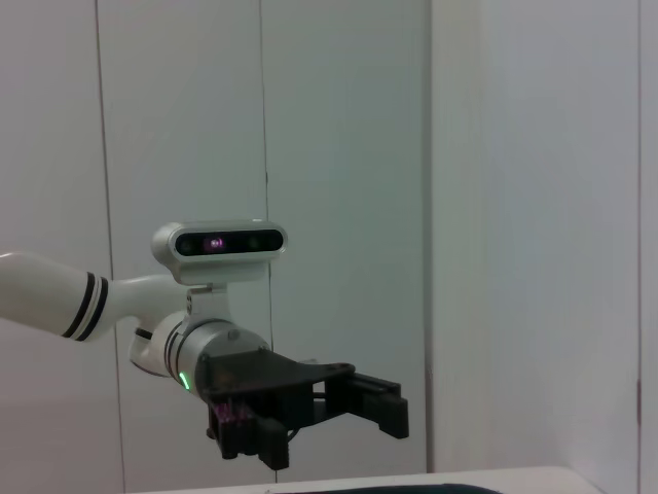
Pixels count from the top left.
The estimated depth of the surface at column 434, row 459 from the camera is 135.2 centimeters.
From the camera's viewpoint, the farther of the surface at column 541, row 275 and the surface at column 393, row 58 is the surface at column 393, row 58.
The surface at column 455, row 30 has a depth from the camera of 102.3 centimeters.
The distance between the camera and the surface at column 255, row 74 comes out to 118.9 centimeters.
